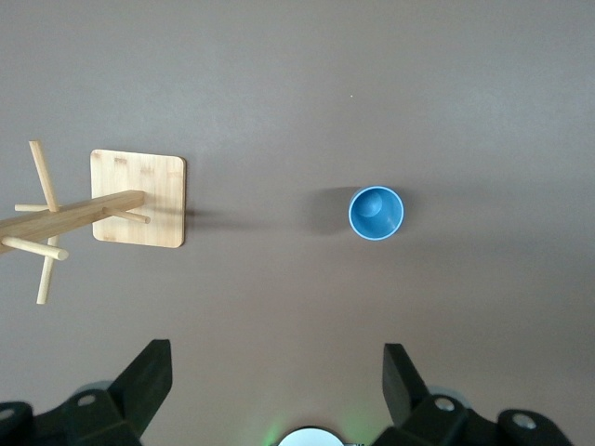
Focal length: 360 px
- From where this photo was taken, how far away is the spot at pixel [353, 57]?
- The distance from the camera to the spot at pixel [353, 57] is 57.5 cm.
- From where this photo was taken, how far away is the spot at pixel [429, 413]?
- The distance from the camera to the spot at pixel [429, 413] is 10.4 cm.
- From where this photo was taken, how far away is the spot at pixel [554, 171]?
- The distance from the camera to the spot at pixel [554, 171] is 60.6 cm.
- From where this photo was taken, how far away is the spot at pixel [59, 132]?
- The distance from the camera to the spot at pixel [59, 132] is 61.1 cm.
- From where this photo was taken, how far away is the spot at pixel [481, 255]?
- The distance from the camera to the spot at pixel [481, 255] is 63.8 cm.
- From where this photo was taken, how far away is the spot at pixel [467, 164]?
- The distance from the camera to the spot at pixel [467, 164] is 60.7 cm.
